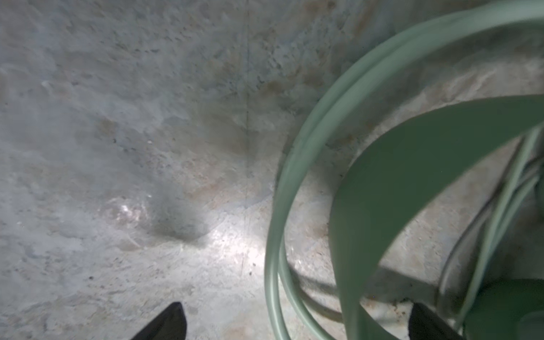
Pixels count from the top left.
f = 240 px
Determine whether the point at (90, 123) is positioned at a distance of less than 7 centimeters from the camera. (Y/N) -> N.
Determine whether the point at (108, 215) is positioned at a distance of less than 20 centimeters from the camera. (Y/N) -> Y.
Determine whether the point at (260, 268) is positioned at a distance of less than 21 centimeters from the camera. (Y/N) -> Y.
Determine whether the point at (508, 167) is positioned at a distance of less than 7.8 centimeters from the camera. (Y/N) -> N.
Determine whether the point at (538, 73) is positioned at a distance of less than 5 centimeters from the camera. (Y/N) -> N.
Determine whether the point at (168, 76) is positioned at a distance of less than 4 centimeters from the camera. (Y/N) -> N.
